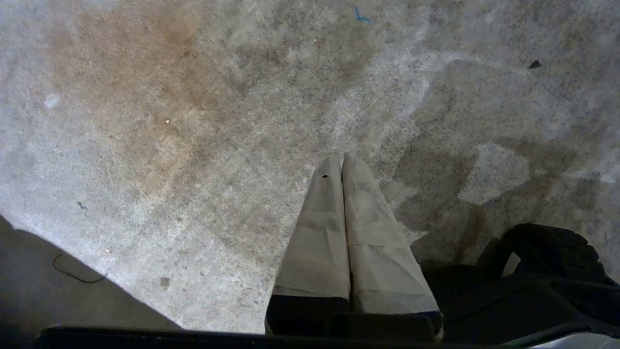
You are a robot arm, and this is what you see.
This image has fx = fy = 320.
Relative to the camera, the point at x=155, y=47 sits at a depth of 43.0 cm.
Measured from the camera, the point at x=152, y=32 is 42.4 cm away.
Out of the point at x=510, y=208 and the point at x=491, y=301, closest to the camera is the point at x=491, y=301.
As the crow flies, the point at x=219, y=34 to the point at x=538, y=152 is 48.7 cm.
